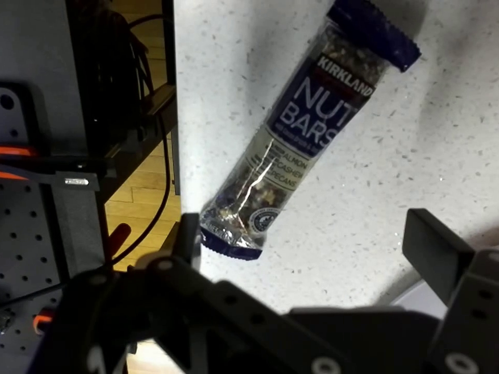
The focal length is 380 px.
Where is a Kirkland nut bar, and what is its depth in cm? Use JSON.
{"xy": [360, 44], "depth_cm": 18.0}
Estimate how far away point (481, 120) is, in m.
0.198
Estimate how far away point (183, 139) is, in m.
0.225
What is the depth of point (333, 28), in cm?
18.1
